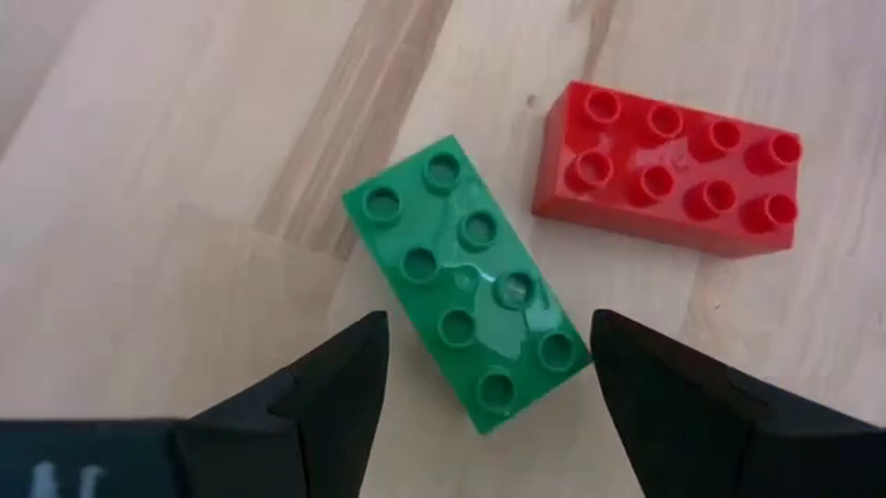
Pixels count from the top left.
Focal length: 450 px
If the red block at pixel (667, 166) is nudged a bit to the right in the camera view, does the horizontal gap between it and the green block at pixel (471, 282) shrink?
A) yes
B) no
B
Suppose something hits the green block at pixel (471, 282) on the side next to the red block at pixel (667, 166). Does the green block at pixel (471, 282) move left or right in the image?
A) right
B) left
B
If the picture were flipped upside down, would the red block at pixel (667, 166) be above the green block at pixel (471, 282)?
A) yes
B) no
B
